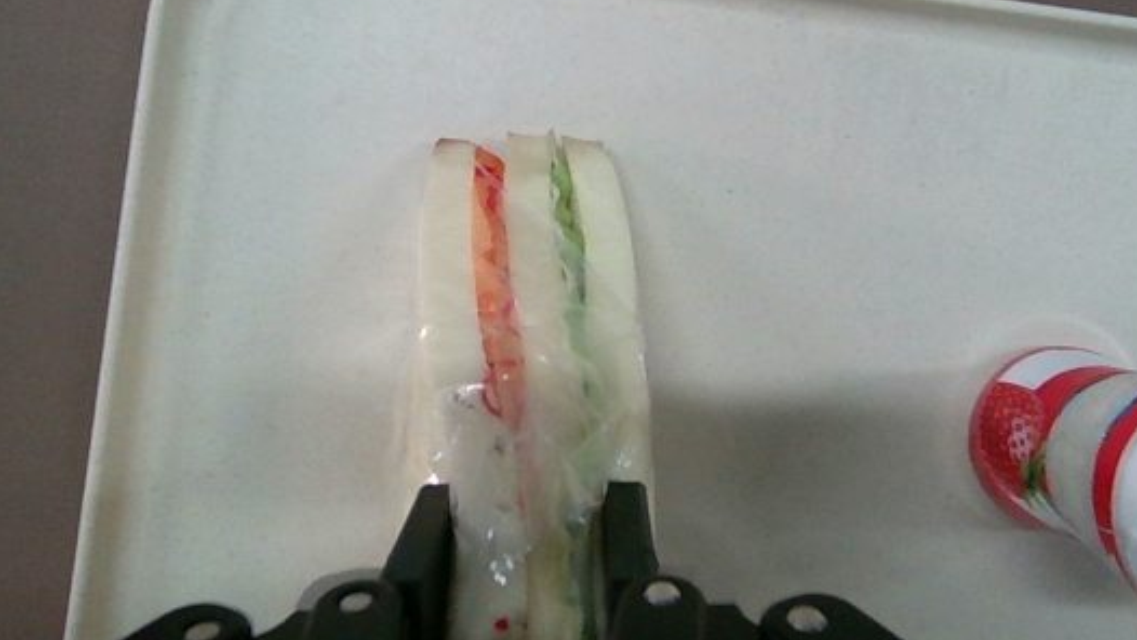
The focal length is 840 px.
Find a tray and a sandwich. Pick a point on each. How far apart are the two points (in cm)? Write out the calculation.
Tray: pixel (861, 165), depth ≈ 23.2 cm
Sandwich: pixel (530, 338), depth ≈ 15.6 cm
Gap in the image plane ≈ 9.4 cm
Depth gap = 23.2 - 15.6 = 7.6 cm
Total distance = sqrt(gap in the image plane^2 + depth gap^2) = sqrt(9.4^2 + 7.6^2) = 12.1 cm
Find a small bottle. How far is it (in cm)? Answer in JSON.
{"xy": [1131, 474], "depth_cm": 16.7}
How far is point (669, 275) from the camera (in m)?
0.23
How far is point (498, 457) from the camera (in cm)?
14.4
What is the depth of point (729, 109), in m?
0.23
